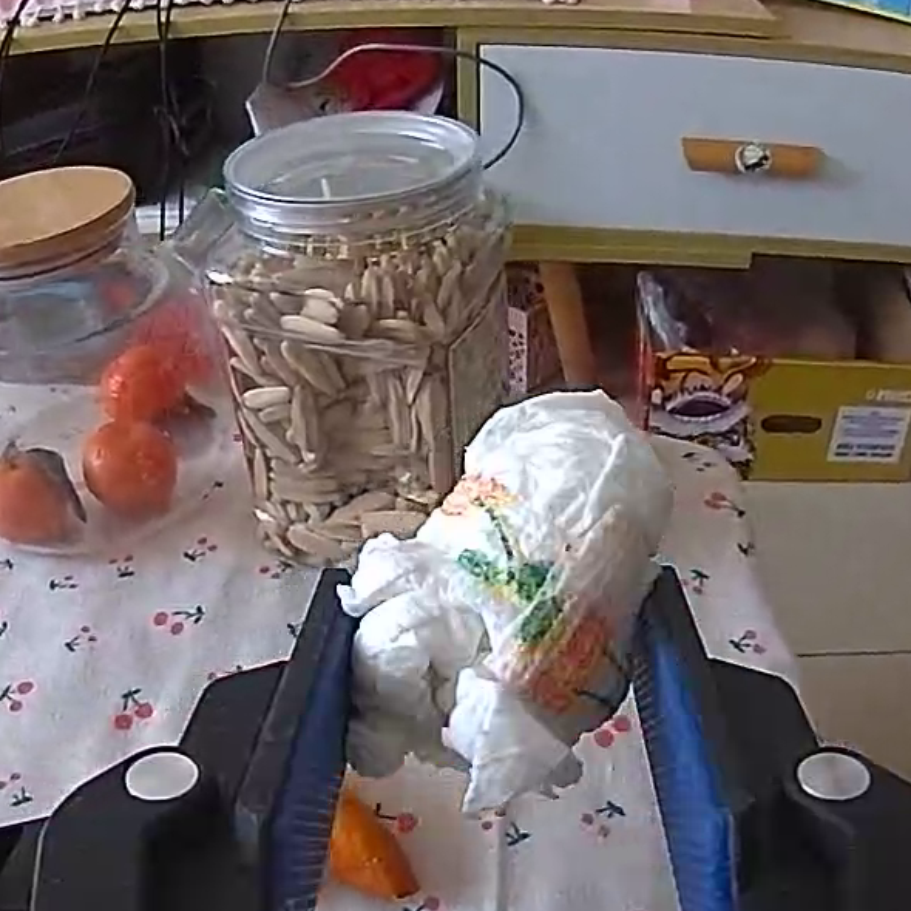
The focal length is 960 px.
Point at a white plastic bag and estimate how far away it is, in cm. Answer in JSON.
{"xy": [490, 621], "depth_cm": 10.4}
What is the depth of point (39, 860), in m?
0.063
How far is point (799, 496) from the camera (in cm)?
86.5
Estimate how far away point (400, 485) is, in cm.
32.9
